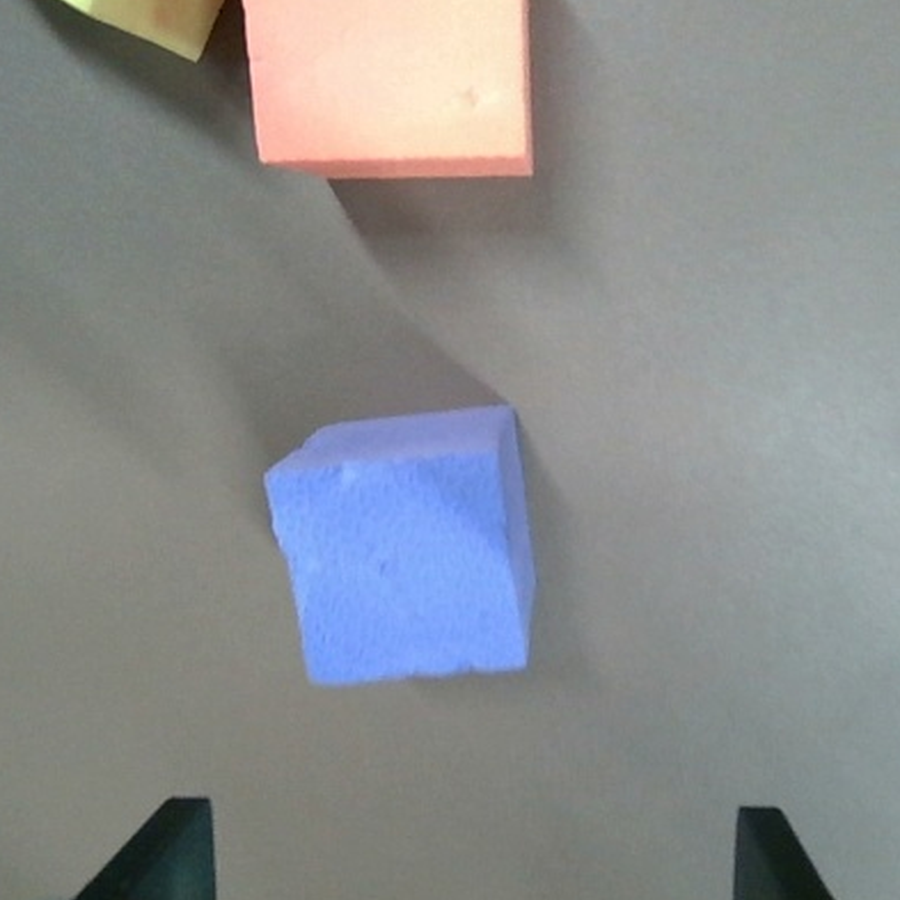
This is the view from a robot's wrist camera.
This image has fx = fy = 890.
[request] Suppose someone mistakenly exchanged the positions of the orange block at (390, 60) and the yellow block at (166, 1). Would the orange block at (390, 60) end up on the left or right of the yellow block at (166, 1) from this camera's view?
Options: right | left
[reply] left
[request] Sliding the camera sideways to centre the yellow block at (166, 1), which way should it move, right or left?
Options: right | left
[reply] left
